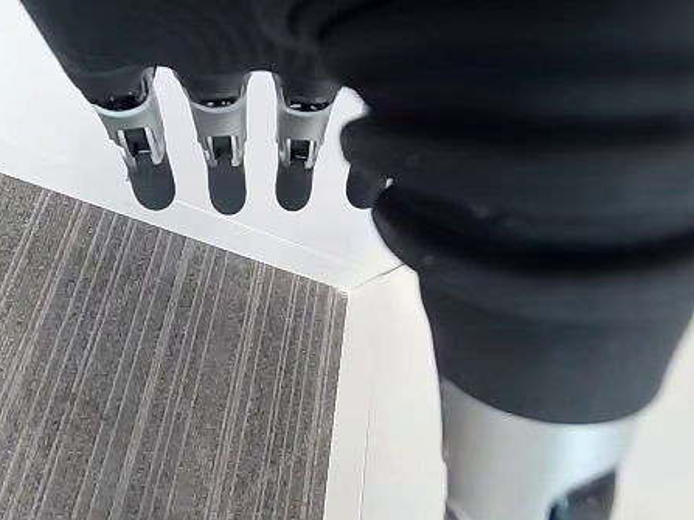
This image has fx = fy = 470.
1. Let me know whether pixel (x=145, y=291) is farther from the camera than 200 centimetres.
No
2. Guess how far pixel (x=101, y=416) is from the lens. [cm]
Pixel (x=101, y=416) has a depth from the camera of 60.9 centimetres.
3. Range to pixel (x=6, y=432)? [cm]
The z-distance from the camera to pixel (x=6, y=432) is 55.2 centimetres.
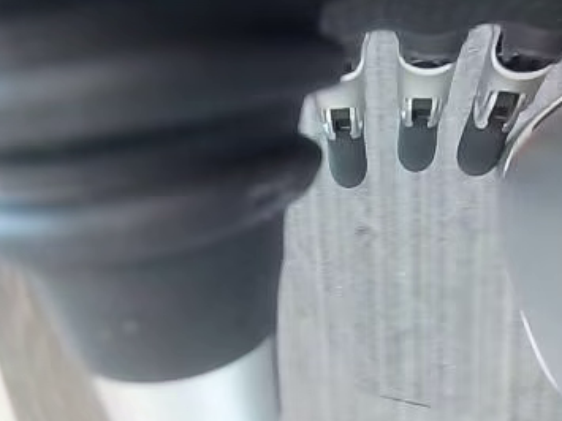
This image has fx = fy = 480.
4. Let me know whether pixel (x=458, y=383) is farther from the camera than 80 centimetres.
No
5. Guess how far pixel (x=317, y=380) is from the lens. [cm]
Pixel (x=317, y=380) has a depth from the camera of 77.1 centimetres.
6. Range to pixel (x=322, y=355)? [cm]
The z-distance from the camera to pixel (x=322, y=355) is 75.5 centimetres.
